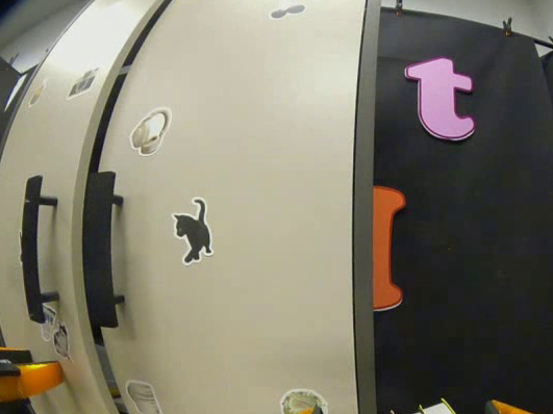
How far back from the lens is point 203,321?
Answer:
About 265 mm.
Give me the range from the camera to point 125,261.
Answer:
280 mm or so.
Please tell me the depth of point 301,155 as seen from the camera.
Answer:
271 mm, roughly.
Checking: how far is point 277,188 from my camera right now?
Answer:
It's 270 mm away.
How far does point 248,220 lie from the point of view of this shot?
Answer:
Roughly 270 mm.
How much distance separates the camera from point 520,206?
Answer:
The depth is 598 mm.
Report the depth value at point 234,246.
Answer:
268 mm.
